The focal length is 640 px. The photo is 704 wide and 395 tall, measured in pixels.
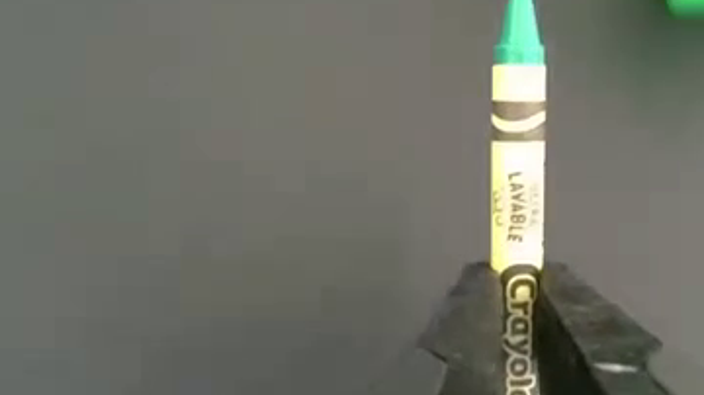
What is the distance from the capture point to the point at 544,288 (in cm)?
9.3

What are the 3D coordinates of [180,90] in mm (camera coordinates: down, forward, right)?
(-28, 176, -44)

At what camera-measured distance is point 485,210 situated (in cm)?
17.7

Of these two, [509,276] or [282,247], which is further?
[282,247]

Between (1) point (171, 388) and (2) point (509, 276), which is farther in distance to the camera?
(1) point (171, 388)

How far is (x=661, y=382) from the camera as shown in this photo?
6.3cm

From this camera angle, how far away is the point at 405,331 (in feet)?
0.555

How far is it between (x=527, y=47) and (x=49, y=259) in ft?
0.417

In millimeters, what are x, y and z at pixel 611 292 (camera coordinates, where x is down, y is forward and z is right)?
(28, 176, 75)

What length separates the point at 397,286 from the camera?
0.171 m

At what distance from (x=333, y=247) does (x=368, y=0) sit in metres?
0.072

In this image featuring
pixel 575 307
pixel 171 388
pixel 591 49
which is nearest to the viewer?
pixel 575 307

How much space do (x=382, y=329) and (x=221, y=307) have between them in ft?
0.134

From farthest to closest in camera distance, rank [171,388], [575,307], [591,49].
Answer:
[591,49] → [171,388] → [575,307]

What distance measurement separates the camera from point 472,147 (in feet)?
0.592

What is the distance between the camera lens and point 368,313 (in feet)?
0.556

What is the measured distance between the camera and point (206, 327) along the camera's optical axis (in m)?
0.166

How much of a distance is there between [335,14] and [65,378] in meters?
0.115

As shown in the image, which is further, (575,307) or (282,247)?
(282,247)

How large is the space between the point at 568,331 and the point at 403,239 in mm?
96

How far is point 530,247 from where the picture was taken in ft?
0.318

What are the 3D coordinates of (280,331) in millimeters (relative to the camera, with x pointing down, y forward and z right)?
(34, 167, -17)

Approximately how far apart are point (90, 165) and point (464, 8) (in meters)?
0.110
